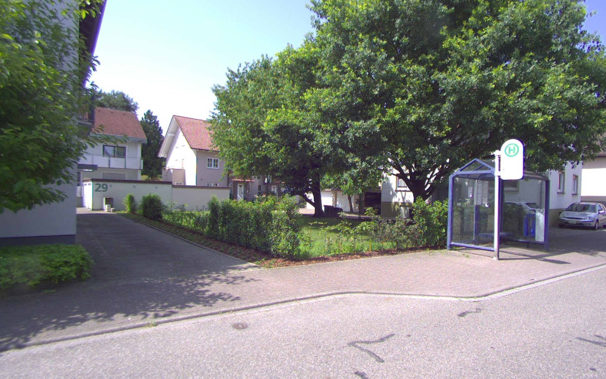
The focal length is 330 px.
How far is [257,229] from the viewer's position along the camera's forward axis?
8.66 metres

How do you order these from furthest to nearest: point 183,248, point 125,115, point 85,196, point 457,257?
point 125,115, point 85,196, point 183,248, point 457,257

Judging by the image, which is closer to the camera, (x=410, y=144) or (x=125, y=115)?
(x=410, y=144)

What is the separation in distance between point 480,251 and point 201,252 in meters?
7.44

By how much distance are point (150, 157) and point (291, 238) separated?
64853 mm

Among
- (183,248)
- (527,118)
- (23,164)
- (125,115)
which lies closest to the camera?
(23,164)

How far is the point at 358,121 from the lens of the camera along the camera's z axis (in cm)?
1090

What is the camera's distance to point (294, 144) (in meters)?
15.0

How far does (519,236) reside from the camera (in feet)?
41.6

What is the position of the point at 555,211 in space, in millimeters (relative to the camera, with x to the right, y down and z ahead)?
(14722, 1240, 19135)

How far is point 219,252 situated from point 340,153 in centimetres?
605

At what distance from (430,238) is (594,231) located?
11.4 m

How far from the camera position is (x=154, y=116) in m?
67.7

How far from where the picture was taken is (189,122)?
40.7 meters

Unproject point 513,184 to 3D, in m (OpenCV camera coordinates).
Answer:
(13.09, -0.32, 20.47)

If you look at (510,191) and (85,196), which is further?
(85,196)

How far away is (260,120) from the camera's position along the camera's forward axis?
16.8 metres

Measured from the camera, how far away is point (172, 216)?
48.9 ft

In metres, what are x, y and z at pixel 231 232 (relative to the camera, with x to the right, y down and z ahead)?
(-2.10, 1.23, 9.74)

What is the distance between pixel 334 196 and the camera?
41064 mm

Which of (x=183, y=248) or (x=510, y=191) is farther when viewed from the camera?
(x=510, y=191)

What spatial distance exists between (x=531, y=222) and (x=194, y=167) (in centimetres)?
3338

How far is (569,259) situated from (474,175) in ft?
10.6
